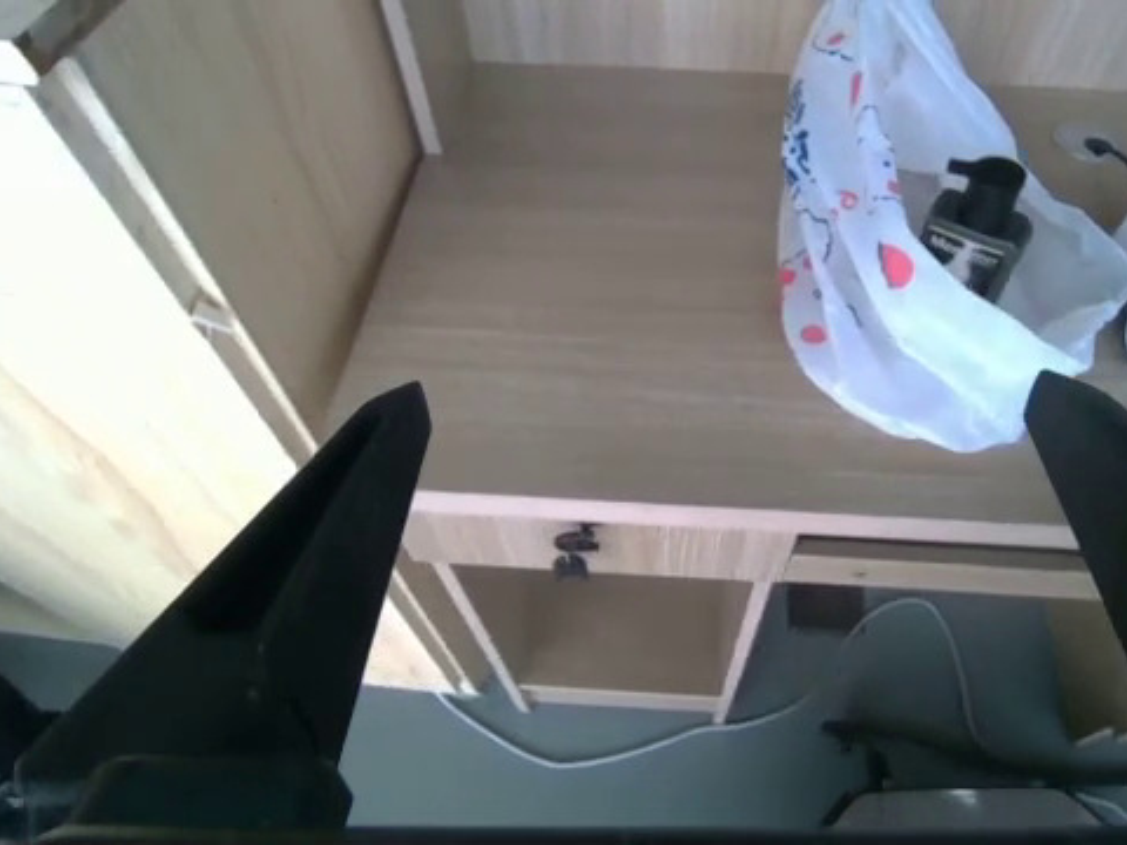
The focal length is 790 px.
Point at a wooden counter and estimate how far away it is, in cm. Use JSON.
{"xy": [559, 329], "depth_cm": 53.7}
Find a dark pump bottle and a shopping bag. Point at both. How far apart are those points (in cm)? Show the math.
Dark pump bottle: pixel (982, 217), depth ≈ 45.4 cm
Shopping bag: pixel (900, 280), depth ≈ 44.2 cm
Offset in the image plane ≈ 6.5 cm
Depth offset = 45.4 - 44.2 = 1.2 cm
Straight-line distance = √(offset in the image plane² + depth offset²) = √(6.5² + 1.2²) = 6.6 cm
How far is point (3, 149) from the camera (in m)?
0.325
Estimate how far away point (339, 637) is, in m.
0.098
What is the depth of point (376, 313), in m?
0.546
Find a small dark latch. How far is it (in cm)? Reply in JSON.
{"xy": [578, 552], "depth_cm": 55.1}
